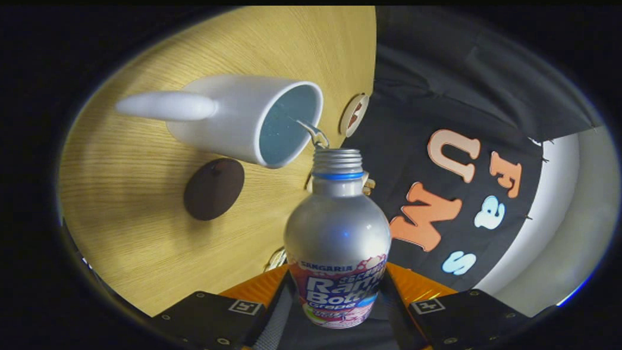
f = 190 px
Q: distance between point column 339, row 230 and point column 313, row 303 in centimetres? 6.9cm
What's the camera depth reading for point column 330, row 281 in centimetres? 8.9cm
Find the distance between point column 445, row 148 and the camera. In centimetres, please. 64.0cm
